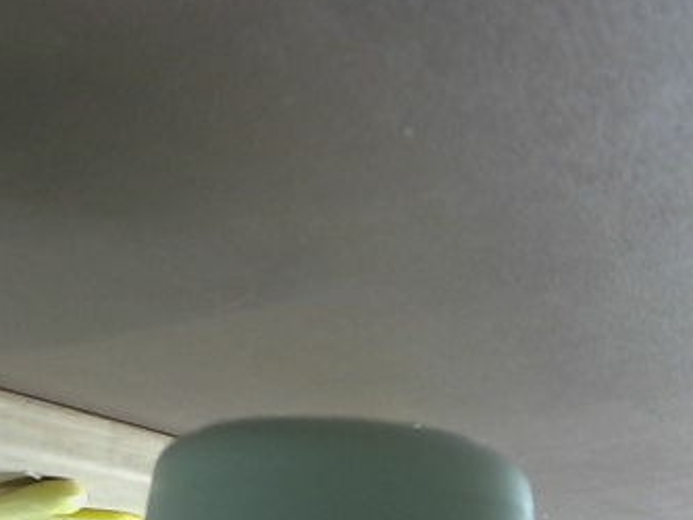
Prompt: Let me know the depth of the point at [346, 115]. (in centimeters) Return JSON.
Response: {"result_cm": 12.5}

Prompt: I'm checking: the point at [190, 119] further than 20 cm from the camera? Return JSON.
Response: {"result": false}

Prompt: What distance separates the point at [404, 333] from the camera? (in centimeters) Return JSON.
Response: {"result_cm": 21.4}

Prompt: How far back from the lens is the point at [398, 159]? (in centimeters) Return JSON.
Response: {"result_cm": 13.7}

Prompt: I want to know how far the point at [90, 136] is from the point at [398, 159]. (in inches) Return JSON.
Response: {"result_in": 1.7}

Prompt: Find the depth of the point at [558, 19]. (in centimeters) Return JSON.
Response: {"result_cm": 10.8}

